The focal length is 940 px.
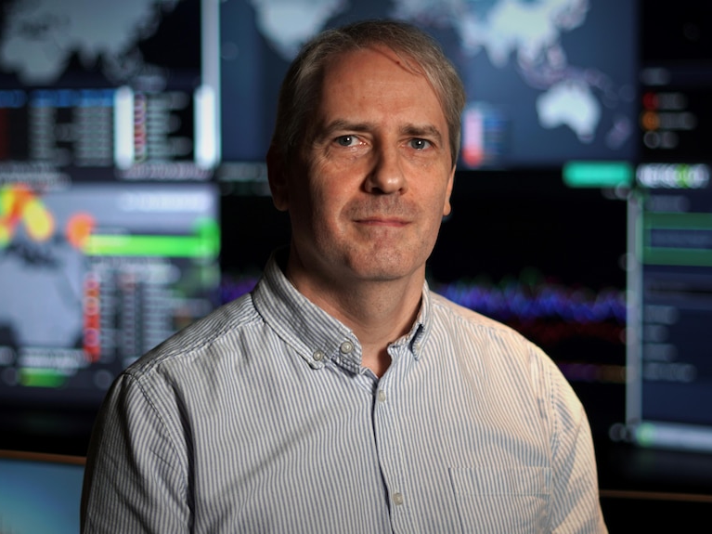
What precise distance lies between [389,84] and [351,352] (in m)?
0.34

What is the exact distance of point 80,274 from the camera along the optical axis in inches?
107

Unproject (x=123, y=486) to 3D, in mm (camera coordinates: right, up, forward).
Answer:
(-274, -259, 1118)

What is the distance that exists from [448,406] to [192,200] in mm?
1522

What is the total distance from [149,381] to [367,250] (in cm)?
31

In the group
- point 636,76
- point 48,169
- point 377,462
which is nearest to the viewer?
point 377,462

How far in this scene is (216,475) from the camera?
1.12 meters

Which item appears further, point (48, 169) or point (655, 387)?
point (48, 169)

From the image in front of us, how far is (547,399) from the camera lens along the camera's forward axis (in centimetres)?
133

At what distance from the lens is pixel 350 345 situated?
1.19 m

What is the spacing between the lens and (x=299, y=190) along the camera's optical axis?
123 centimetres

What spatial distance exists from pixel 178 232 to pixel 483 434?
5.11 ft

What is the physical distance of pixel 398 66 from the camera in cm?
120

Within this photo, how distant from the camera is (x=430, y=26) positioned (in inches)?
93.9

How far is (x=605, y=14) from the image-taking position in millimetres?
2273

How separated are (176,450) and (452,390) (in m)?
0.37

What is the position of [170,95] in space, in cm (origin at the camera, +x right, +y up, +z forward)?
(-51, 47, 261)

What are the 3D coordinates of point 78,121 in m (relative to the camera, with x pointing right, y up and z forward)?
(-0.79, 0.41, 2.69)

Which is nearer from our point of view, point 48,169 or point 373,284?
point 373,284

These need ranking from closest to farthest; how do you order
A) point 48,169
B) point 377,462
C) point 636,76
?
point 377,462
point 636,76
point 48,169

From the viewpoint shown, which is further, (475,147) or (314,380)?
(475,147)

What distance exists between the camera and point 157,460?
3.65 feet

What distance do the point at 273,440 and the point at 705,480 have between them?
1.46 m
